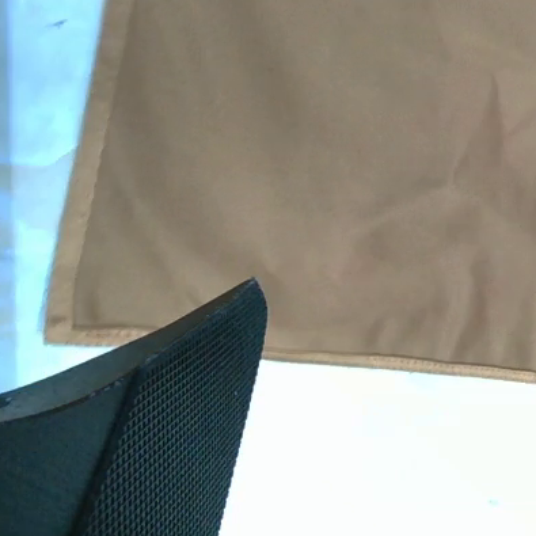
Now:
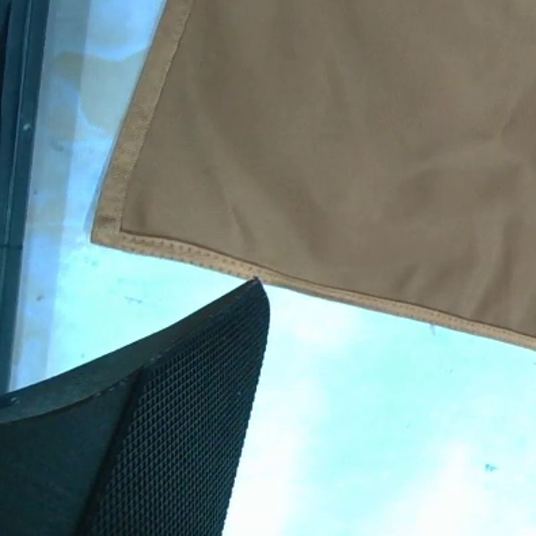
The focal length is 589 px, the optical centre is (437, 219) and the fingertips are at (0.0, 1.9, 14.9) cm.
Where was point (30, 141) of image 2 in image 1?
out of view
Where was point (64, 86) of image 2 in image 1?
out of view
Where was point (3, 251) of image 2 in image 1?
out of view
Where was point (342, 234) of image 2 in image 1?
[303, 298]
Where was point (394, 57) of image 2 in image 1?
[331, 119]
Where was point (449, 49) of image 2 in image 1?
[388, 102]
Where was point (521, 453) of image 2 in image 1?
[518, 482]
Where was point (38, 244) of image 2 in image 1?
out of view
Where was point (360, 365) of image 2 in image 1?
[340, 421]
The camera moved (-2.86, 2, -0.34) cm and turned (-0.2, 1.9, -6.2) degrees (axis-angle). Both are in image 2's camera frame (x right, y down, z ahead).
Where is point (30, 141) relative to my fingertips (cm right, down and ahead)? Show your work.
Same point in image 1: out of view, so can't triangulate
Depth ≈ 17.8 cm
Right of the camera ≈ -12.5 cm
Down from the camera ≈ -2.4 cm
Offset = (right, down, depth) - fingertips = (-12.5, -2.4, 17.8) - (0.0, 1.9, 14.9) = (-12.5, -4.3, 2.9) cm
Between the fingers? no
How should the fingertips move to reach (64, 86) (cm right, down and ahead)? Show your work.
Same point in image 1: out of view, so can't triangulate
Depth ≈ 19.3 cm
Right of the camera ≈ -12.4 cm
Down from the camera ≈ -4.4 cm
Offset = (right, down, depth) - fingertips = (-12.4, -4.4, 19.3) - (0.0, 1.9, 14.9) = (-12.4, -6.3, 4.4) cm
Between the fingers? no
